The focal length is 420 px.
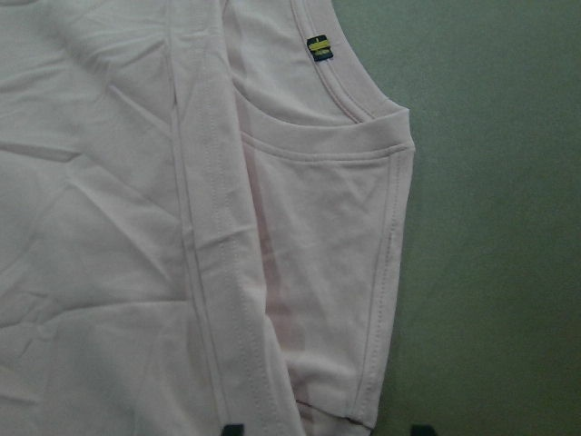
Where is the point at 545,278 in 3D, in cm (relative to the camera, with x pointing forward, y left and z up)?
(19.0, -11.5, -2.8)

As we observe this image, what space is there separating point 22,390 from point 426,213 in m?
0.21

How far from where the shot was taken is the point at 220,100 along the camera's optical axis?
0.758ft

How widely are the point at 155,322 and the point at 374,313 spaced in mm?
101

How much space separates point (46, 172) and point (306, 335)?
16.6 centimetres

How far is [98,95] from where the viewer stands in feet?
0.80

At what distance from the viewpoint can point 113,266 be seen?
0.21 metres

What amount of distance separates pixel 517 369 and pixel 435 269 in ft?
0.17

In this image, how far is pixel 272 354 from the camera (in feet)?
0.60

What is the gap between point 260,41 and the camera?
0.824ft

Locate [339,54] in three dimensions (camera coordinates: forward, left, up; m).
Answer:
(0.242, -0.027, 0.093)

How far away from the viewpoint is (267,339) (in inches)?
7.29

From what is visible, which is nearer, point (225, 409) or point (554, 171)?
point (225, 409)

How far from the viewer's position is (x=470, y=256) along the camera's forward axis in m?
0.20

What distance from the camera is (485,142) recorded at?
0.22 metres

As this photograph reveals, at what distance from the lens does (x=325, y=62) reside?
0.791 ft

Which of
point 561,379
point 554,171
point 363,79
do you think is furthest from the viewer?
point 363,79

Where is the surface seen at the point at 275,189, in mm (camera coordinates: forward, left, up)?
(216, 8, 14)

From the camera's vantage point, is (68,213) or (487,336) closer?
(487,336)

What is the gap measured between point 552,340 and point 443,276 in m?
0.05

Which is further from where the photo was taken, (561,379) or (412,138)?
(412,138)

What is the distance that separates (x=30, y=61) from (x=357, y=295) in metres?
0.24

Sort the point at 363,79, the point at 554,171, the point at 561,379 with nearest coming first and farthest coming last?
the point at 561,379, the point at 554,171, the point at 363,79
